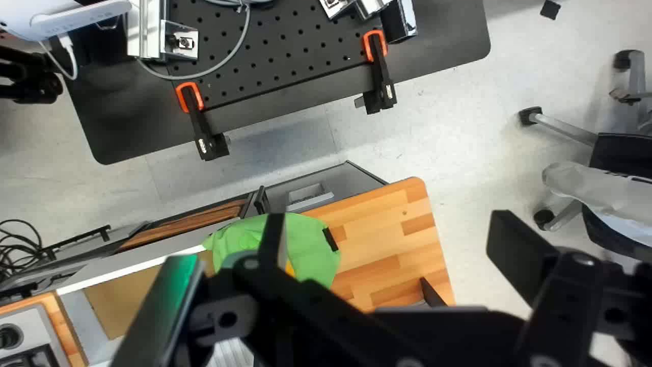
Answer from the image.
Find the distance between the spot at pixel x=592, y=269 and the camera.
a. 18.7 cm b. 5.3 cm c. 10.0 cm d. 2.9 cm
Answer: c
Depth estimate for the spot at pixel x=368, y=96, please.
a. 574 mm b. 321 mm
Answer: a
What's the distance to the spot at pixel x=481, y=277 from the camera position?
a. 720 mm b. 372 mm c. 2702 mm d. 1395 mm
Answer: d
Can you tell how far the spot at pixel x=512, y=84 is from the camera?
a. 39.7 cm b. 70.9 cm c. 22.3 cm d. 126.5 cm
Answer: d
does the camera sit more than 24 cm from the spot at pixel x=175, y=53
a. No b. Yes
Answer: b
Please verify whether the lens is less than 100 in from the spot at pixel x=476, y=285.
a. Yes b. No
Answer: a
